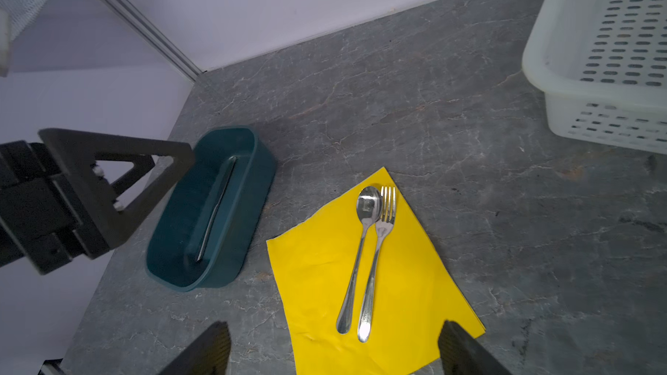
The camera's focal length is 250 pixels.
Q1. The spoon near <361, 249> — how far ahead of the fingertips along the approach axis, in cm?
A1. 18.0 cm

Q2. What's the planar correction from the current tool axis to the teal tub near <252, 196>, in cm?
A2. 11.8 cm left; 8.2 cm down

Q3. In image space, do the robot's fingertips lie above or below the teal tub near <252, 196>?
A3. Below

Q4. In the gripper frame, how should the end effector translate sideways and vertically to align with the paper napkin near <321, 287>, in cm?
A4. 1.1 cm left; 14.8 cm down

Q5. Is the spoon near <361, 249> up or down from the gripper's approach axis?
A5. Down

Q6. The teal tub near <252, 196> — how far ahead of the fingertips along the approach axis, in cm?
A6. 27.1 cm

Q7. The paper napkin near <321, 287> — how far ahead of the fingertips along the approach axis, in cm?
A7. 16.4 cm

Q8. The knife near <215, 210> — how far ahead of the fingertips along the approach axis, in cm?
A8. 33.1 cm

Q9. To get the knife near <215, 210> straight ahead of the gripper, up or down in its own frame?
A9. Down

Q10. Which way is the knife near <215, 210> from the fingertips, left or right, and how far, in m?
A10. 0.210 m left

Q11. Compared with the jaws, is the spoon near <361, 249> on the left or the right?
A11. Right

